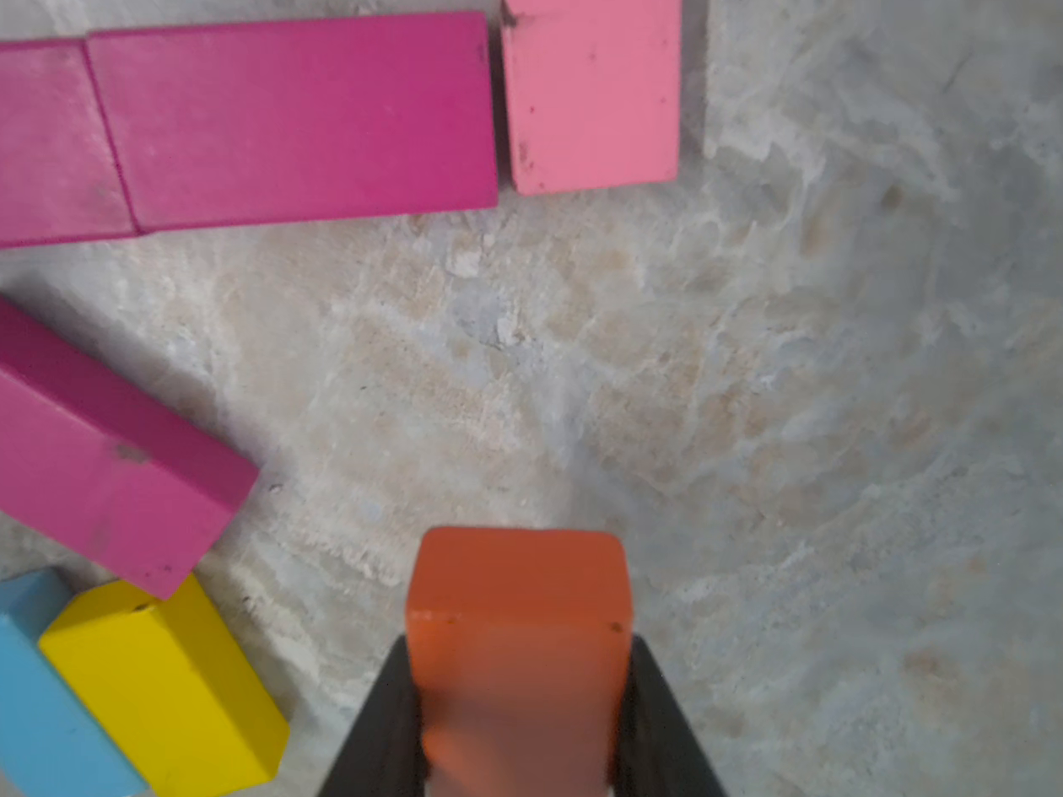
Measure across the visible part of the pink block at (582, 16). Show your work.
Real size ≈ 2.9 cm
Endpoints: (508, 16), (681, 16)
Apparent size = 681 − 508 = 173 px
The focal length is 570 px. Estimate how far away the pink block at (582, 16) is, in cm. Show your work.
Depth = focal length × real size ÷ apparent size = 570 × 2.9 ÷ 173 = 9.6 cm
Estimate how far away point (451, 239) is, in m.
0.119
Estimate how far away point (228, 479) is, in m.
0.124
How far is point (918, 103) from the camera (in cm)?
11.9
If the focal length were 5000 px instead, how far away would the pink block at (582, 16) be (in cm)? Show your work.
Depth = focal length × real size ÷ apparent size = 5000 × 2.9 ÷ 173 = 83.8 cm
